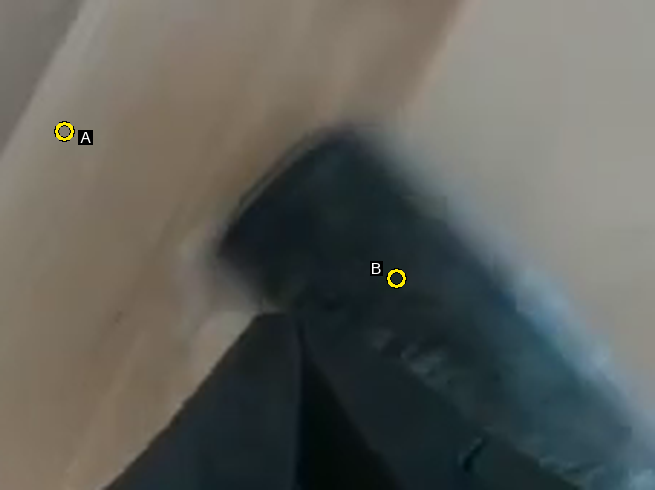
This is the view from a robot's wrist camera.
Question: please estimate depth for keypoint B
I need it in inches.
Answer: 5.1

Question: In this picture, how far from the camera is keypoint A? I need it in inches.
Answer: 4.5

